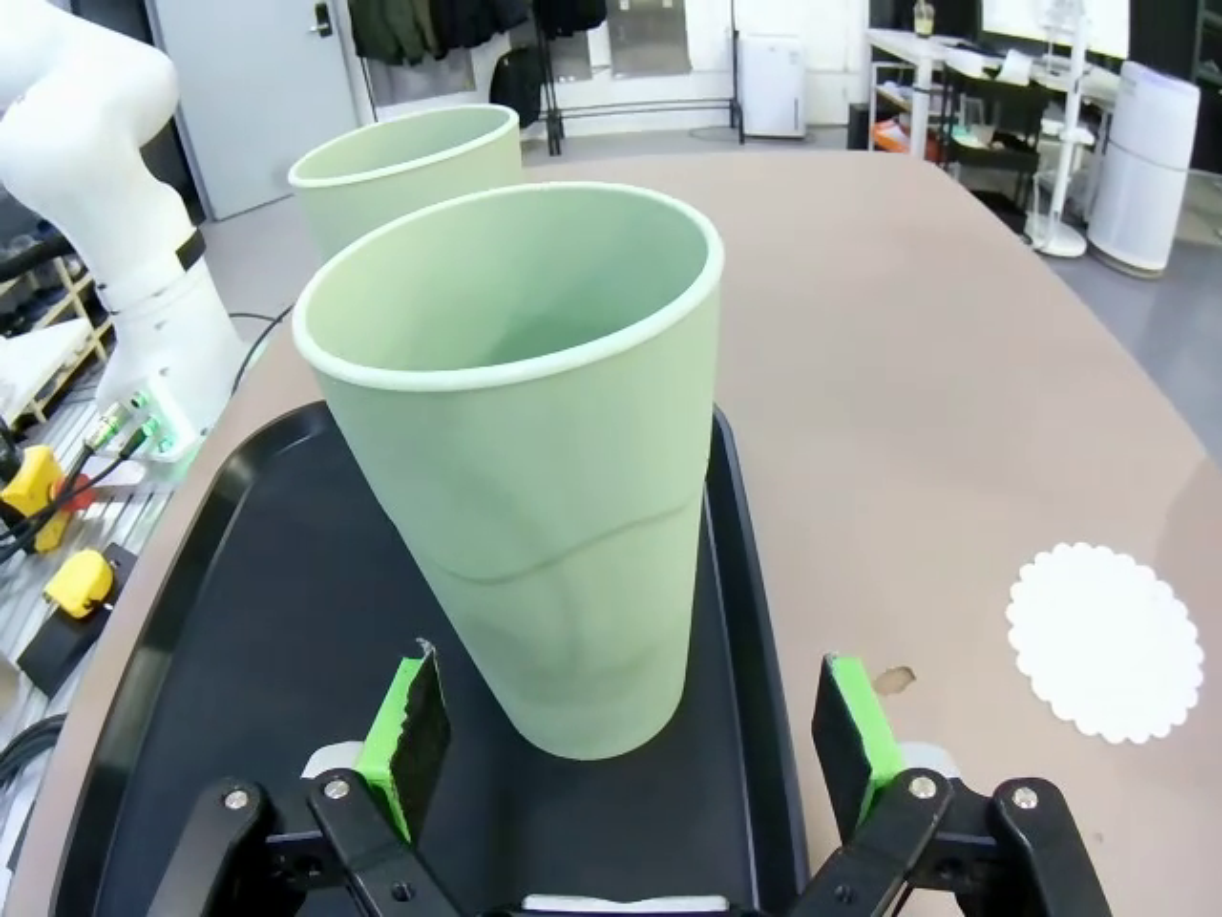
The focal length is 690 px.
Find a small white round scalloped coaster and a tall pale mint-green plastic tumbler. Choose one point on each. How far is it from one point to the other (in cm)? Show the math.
Small white round scalloped coaster: pixel (1100, 631), depth ≈ 22.6 cm
Tall pale mint-green plastic tumbler: pixel (562, 543), depth ≈ 13.0 cm
Gap across the image ≈ 21.0 cm
Depth gap = 22.6 − 13.0 = 9.6 cm
Total distance = √(gap across the image² + depth gap²) = √(21.0² + 9.6²) = 23.1 cm
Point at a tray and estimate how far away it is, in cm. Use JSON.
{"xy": [294, 600], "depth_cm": 27.8}
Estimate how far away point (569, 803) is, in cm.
20.7
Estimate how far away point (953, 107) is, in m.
2.071
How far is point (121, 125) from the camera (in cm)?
40.0
